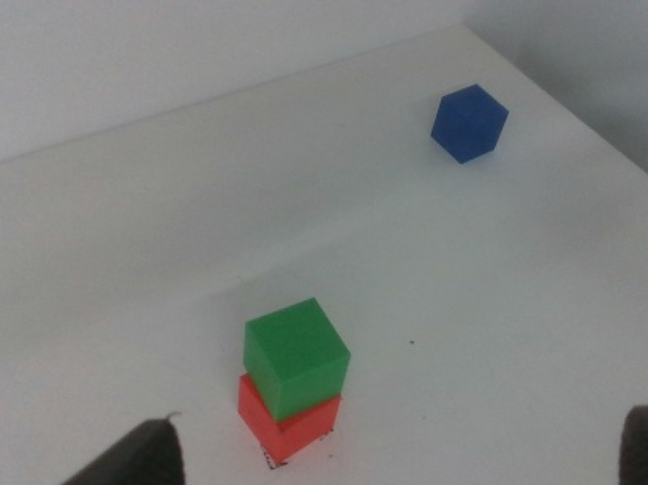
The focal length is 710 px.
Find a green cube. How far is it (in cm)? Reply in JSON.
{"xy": [294, 348], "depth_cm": 42.7}
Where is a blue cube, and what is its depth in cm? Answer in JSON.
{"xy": [470, 111], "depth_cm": 70.1}
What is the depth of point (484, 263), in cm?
64.4
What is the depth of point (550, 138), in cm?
76.5
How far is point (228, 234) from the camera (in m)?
0.62
